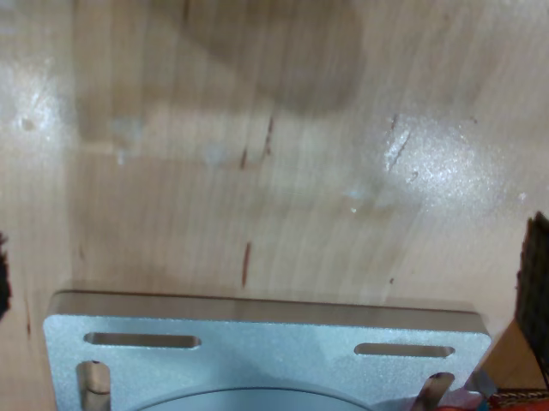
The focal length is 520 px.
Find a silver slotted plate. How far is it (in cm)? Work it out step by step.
Location: (267, 343)
Edge pixels: (47, 350), (485, 350)
Size in pixels = 485 - 47 = 438 px
True size ≈ 10.9 cm
Distance = focal length · true size / size in pixels = 520 · 10.9 / 438 = 12.9 cm
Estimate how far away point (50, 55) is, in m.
0.089
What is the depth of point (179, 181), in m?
0.106
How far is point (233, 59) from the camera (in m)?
0.093
